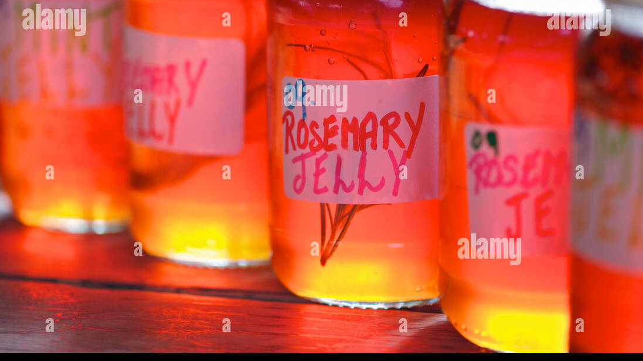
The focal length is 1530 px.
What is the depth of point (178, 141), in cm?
52.2
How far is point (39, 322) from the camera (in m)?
0.489
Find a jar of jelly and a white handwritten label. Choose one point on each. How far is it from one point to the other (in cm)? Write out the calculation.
Jar of jelly: pixel (517, 110), depth ≈ 44.5 cm
White handwritten label: pixel (361, 140), depth ≈ 47.8 cm
Difference in the image plane ≈ 4.5 cm
Depth difference = 47.8 - 44.5 = 3.3 cm
Straight-line distance = √(difference in the image plane² + depth difference²) = √(4.5² + 3.3²) = 5.6 cm
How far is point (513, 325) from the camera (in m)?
0.455
